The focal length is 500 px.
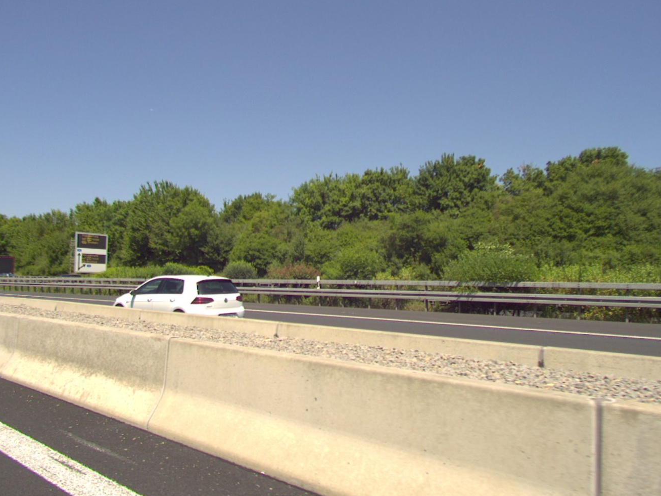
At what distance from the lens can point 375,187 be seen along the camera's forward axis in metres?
54.6

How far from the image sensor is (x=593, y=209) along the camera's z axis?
131ft

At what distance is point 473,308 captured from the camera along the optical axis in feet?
64.9

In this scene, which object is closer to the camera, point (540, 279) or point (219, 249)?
point (540, 279)

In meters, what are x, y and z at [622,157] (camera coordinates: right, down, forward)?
(25.67, -7.72, 47.10)

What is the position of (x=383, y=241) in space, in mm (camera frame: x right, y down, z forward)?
(4732, -561, 46409)

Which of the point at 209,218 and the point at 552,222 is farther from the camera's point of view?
the point at 209,218

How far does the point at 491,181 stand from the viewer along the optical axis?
51.9 metres

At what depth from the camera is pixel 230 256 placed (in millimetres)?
56281

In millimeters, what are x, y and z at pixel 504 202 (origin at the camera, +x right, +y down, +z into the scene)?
(16314, -4160, 49217)

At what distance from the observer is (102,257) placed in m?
72.9

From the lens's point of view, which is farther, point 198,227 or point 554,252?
point 198,227

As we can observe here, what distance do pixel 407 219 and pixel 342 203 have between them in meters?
9.73

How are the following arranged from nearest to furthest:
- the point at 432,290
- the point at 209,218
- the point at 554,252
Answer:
the point at 432,290
the point at 554,252
the point at 209,218

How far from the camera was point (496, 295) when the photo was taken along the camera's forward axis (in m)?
18.3

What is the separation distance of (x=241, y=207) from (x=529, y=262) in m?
57.1

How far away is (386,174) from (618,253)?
1000 inches

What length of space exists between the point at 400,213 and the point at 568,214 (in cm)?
1686

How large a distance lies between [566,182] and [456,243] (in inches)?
402

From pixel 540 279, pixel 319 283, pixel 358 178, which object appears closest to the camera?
pixel 540 279

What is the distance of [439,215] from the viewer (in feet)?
158

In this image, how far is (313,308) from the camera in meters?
10.5

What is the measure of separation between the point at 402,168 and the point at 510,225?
16.6 meters
